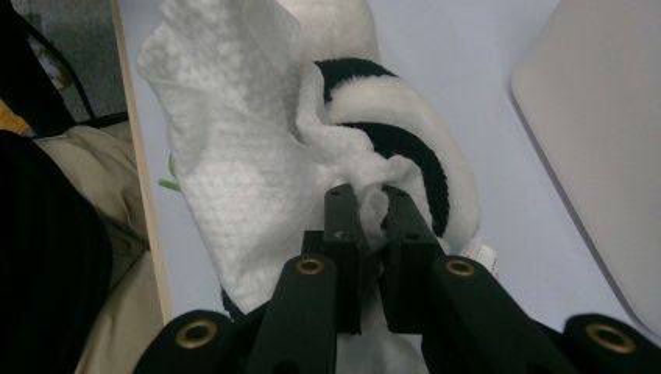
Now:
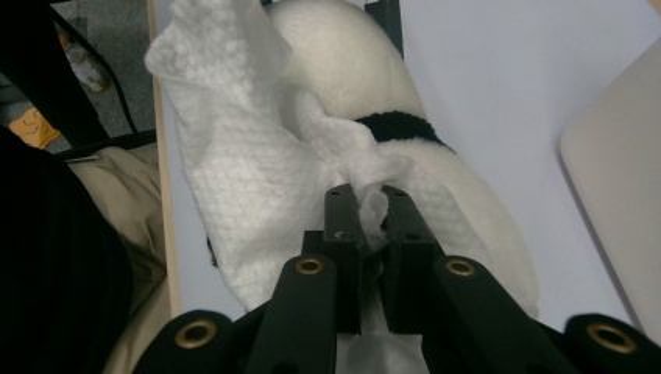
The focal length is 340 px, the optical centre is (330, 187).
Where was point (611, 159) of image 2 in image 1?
[554, 88]
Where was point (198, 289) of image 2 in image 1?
[179, 236]
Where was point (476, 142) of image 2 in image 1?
[436, 89]
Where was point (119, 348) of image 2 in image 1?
[102, 317]
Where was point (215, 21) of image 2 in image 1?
moved
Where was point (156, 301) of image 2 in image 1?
[138, 273]
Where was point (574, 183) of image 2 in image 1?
[526, 118]
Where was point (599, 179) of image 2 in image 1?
[546, 110]
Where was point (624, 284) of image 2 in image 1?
[572, 201]
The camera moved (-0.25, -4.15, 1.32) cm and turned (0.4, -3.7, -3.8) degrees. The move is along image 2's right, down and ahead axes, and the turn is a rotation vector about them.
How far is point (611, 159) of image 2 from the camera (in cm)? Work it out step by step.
Match in image 1: (554, 88)
Lens distortion: small
With the camera's turn undone = (554, 88) rotated by (-0.4, 3.7, 3.8) degrees = (593, 102)
Parallax in y = 102 - 159 = -57 px
Pixels from centre = 102 - 187 = -85 px
Depth = (focal length * move down - pixels from centre * move ahead) / parallax = (340 * (-4.15) - (-85) * 1.32) / (-57) = (-1411 - (-112.2)) / (-57) = -1298.8 / (-57) = 22.8 cm
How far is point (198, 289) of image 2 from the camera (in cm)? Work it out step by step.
Match in image 1: (179, 236)
Lens distortion: small
With the camera's turn undone = (179, 236) rotated by (-0.4, 3.7, 3.8) degrees = (202, 228)
Parallax in y = 228 - 289 = -61 px
Pixels from centre = 228 - 187 = 41 px
Depth = (focal length * move down - pixels from centre * move ahead) / parallax = (340 * (-4.15) - 41 * 1.32) / (-61) = (-1411 - 54.12) / (-61) = -1465.12 / (-61) = 24.0 cm
